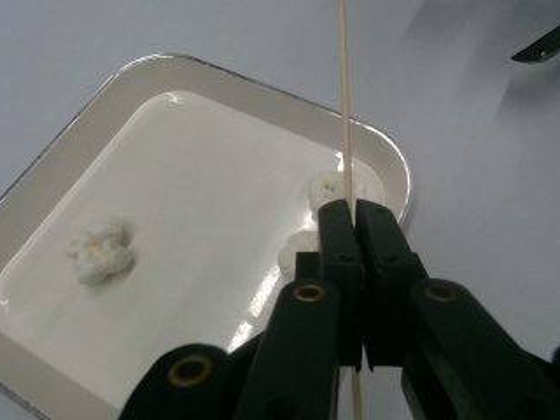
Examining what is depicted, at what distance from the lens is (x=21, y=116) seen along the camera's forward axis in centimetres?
20.9

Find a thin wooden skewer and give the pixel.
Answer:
[345, 105]

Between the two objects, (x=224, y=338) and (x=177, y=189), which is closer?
(x=224, y=338)

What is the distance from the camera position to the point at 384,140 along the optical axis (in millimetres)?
158

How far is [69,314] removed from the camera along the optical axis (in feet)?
0.525

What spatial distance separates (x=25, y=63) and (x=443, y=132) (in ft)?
0.758

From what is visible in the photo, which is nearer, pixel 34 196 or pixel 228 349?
pixel 228 349

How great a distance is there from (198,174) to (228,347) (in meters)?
0.079

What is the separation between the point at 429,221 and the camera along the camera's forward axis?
6.30 inches

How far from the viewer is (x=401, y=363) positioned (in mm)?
75

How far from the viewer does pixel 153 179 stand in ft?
0.595

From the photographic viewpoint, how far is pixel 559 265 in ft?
0.478

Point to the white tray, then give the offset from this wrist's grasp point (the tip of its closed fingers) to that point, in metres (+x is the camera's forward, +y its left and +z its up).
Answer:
(46,184), offset (0.063, 0.122, 0.019)

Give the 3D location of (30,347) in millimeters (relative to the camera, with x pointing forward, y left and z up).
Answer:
(157, 97, -54)

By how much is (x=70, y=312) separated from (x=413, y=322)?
0.475ft

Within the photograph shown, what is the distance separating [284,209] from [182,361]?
0.367 feet

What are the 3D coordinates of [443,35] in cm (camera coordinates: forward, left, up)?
(20.2, -9.0, 9.6)

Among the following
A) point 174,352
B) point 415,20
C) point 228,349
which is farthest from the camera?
point 415,20

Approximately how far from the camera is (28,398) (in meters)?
0.133
